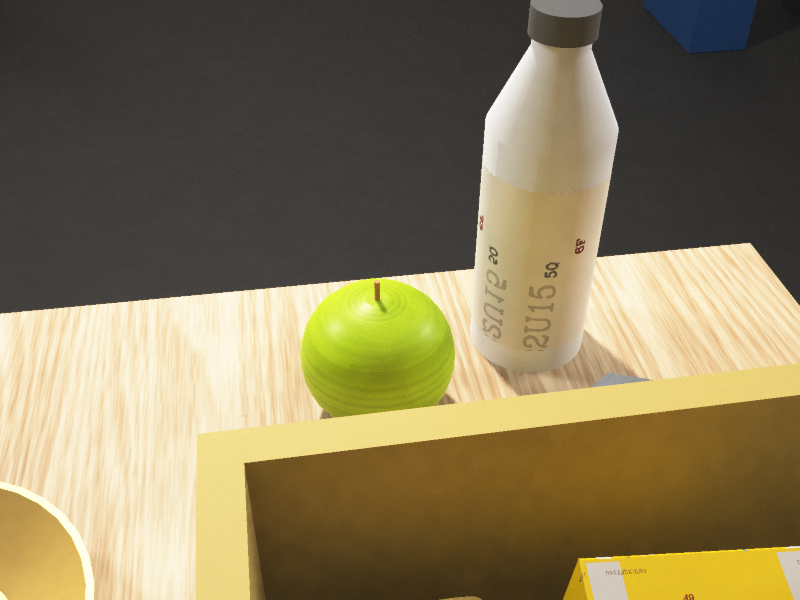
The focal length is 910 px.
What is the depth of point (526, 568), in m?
0.33
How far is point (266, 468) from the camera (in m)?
0.27
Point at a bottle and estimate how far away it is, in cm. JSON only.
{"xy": [543, 194], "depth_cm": 40.3}
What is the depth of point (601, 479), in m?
0.30
